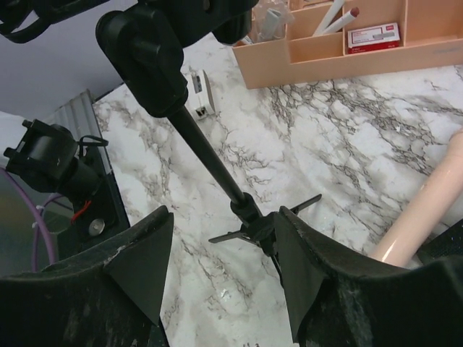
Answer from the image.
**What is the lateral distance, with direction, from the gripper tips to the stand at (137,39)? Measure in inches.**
left: 1.1

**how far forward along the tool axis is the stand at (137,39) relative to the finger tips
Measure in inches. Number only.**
0.6

